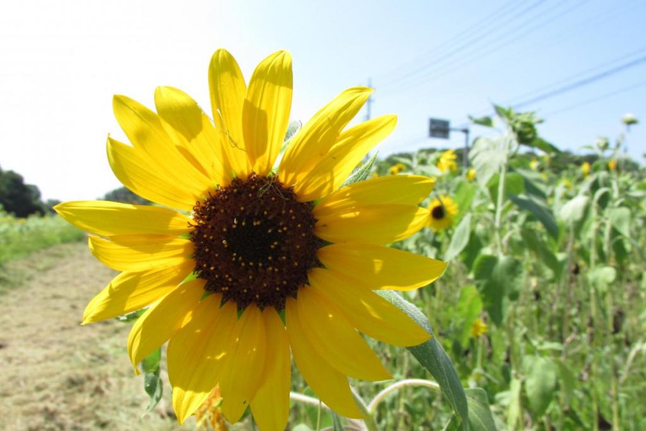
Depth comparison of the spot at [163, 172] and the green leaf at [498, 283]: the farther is the green leaf at [498, 283].
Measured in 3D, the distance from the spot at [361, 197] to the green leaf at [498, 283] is 55.0cm.
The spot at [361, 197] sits 69.6cm from the camera.
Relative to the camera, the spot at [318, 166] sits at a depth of 70.7cm.
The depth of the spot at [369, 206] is 70.2cm.
